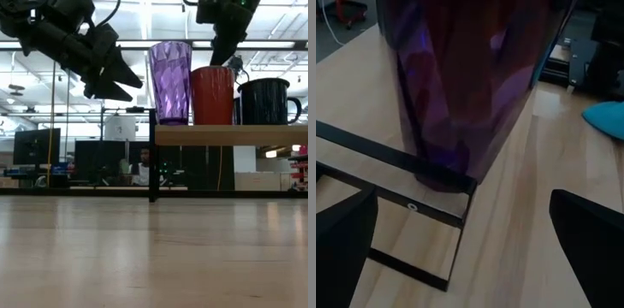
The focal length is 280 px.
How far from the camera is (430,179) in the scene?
6.00 inches

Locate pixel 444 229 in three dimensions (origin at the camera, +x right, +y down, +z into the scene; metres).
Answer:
(-0.030, 0.088, 0.321)

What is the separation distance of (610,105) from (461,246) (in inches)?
14.21

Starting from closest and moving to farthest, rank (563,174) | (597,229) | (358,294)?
(597,229), (358,294), (563,174)

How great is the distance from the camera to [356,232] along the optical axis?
8.2 centimetres

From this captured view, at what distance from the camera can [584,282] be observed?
90 mm

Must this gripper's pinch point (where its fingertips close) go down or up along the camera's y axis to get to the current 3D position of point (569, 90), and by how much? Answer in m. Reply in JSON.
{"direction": "up", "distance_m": 0.143}

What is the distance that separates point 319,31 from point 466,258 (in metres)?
2.634

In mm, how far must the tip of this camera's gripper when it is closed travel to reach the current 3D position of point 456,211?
66

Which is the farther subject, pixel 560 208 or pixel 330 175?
pixel 330 175

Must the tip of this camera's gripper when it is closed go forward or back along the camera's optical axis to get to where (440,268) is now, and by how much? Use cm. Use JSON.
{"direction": "forward", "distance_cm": 18.0}

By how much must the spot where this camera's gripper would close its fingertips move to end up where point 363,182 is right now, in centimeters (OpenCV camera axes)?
(-7.2, -0.1, 7.1)

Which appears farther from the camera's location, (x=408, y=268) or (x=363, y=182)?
(x=408, y=268)

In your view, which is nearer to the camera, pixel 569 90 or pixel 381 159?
pixel 381 159

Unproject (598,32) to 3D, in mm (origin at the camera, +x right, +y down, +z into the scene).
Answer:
(219, -207, 495)

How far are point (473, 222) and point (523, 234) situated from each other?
61mm

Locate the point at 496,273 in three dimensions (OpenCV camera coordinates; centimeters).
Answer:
(2.8, 12.8, 29.5)

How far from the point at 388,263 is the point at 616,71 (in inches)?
20.14

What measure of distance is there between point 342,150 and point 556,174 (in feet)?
0.995

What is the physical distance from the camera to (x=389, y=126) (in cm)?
21.9

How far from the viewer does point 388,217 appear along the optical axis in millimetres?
320

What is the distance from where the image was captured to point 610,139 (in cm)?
47.6

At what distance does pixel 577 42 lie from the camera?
2.132ft

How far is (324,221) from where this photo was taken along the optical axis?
0.071 meters

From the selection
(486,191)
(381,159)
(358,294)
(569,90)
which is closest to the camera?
(381,159)

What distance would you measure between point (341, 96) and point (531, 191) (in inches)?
10.33

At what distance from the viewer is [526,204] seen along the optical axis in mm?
364
